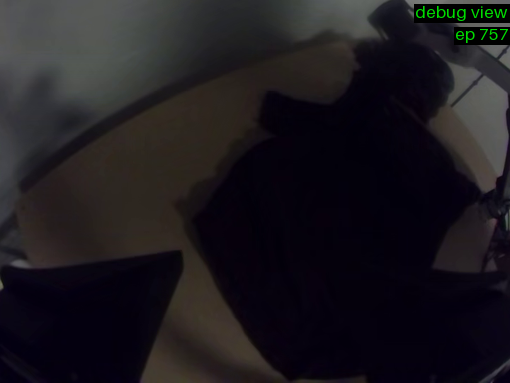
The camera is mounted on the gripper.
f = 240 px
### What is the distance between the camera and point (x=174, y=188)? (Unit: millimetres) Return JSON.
{"estimate_mm": 370}

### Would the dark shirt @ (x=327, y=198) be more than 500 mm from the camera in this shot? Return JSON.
{"estimate": false}

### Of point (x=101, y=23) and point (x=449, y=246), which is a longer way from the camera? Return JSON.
{"estimate": "point (x=449, y=246)"}

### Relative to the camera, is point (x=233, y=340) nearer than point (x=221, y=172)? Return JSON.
{"estimate": true}

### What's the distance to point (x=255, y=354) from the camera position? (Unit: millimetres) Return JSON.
{"estimate_mm": 292}

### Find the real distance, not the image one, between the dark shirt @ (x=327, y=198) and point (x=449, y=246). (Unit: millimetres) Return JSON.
{"estimate_mm": 345}

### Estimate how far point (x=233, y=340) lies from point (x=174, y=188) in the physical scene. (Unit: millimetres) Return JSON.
{"estimate_mm": 246}

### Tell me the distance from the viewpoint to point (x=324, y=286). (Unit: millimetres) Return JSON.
{"estimate_mm": 333}

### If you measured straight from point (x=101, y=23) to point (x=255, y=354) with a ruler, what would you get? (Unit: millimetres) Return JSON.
{"estimate_mm": 609}

